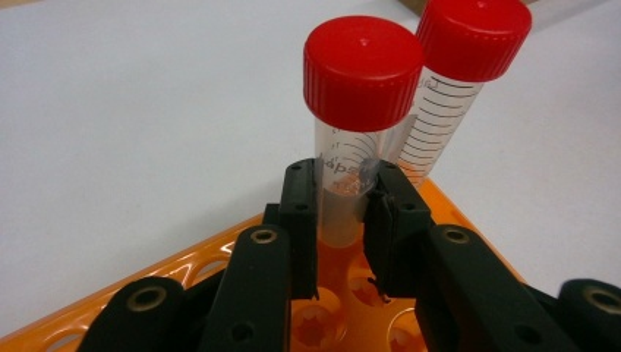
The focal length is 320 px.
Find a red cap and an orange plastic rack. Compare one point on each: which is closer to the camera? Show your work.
Red cap: at (363, 52), depth ≈ 4.4 cm
Orange plastic rack: at (347, 321), depth ≈ 9.5 cm
Depths: 4.4 < 9.5
Closer: red cap
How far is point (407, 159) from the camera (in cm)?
8.0
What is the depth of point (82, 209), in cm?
16.5
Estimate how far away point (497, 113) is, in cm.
21.4
